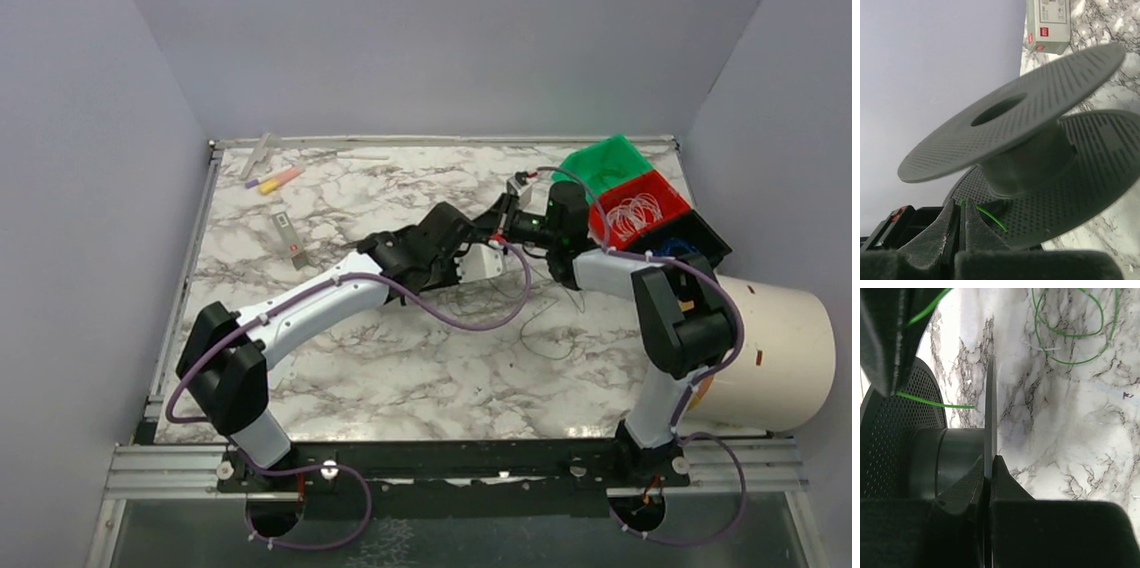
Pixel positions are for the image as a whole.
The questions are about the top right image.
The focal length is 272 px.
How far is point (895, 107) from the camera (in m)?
0.70
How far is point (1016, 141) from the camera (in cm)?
13.6
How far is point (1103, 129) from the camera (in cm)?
22.6
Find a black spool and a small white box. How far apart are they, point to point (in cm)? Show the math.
Black spool: at (1028, 131), depth ≈ 13.5 cm
Small white box: at (1049, 23), depth ≈ 38.5 cm
Gap in the image plane ≈ 20.5 cm
Depth gap = 38.5 - 13.5 = 25.0 cm
Total distance = √(gap in the image plane² + depth gap²) = √(20.5² + 25.0²) = 32.3 cm
